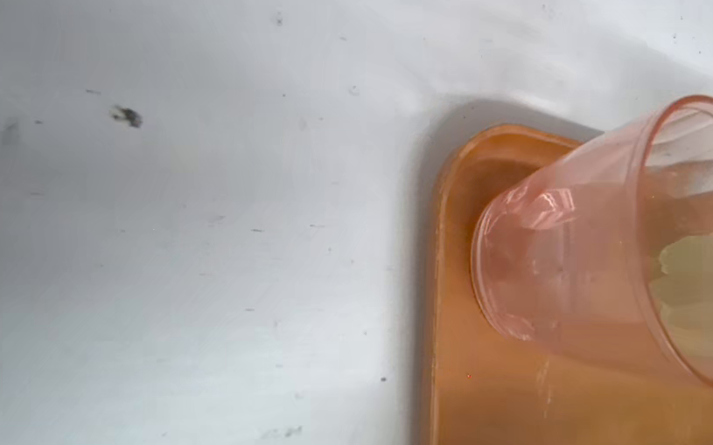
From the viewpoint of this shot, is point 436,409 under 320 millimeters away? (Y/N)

Y.

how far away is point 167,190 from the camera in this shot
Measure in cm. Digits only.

16.4

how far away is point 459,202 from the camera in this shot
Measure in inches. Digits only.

7.9

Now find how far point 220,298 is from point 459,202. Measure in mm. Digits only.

83

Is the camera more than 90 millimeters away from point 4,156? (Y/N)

Y.

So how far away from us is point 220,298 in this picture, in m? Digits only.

0.166

